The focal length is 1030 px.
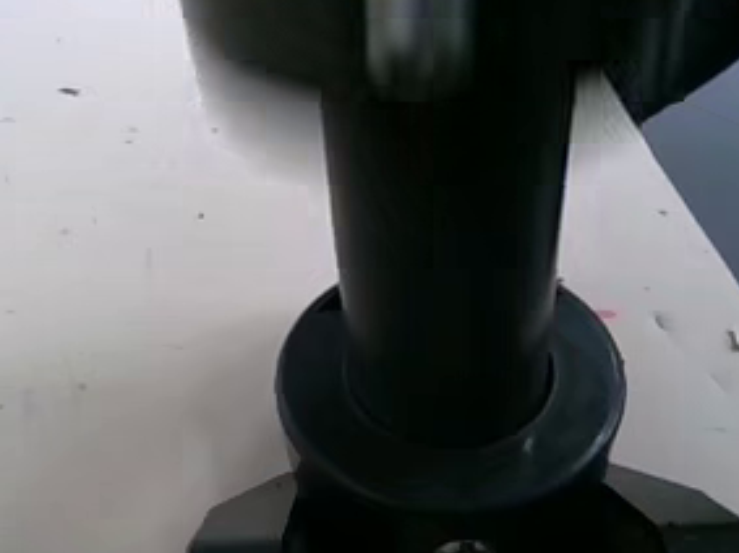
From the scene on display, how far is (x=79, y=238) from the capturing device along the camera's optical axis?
125mm

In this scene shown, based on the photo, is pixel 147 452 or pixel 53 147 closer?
pixel 147 452

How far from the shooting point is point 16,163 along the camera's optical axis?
5.24 inches

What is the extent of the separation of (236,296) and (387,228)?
0.181 feet

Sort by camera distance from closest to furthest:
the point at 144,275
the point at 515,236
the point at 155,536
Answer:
1. the point at 515,236
2. the point at 155,536
3. the point at 144,275

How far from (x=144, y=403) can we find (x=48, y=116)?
5.1cm

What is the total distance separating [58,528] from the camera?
0.097 meters

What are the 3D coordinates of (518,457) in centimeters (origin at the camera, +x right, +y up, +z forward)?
(1.1, -1.4, 7.7)

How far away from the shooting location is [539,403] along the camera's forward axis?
80mm

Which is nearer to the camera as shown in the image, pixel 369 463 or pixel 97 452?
pixel 369 463

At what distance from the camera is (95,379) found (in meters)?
0.110

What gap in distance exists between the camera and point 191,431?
0.347ft

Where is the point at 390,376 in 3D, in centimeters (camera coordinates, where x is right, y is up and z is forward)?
(0.1, -0.7, 7.6)

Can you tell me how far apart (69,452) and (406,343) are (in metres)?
0.047

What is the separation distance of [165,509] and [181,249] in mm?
36

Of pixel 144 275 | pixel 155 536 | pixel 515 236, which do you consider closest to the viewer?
pixel 515 236

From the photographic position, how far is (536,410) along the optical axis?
80mm

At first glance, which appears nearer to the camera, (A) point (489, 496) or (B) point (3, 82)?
(A) point (489, 496)

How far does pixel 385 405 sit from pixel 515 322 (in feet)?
0.041

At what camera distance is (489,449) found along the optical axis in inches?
3.06

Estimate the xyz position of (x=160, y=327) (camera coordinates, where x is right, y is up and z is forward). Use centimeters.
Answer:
(-2.3, -0.6, 11.5)

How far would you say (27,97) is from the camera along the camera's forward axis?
0.467 feet

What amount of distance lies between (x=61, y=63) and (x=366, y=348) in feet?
0.296
